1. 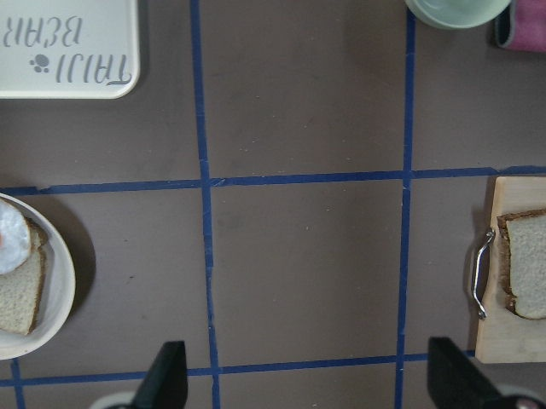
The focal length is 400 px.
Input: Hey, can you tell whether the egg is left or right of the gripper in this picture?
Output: left
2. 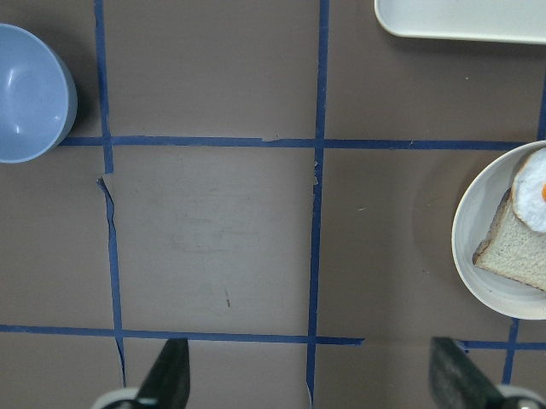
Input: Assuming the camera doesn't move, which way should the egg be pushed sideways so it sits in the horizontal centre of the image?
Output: left
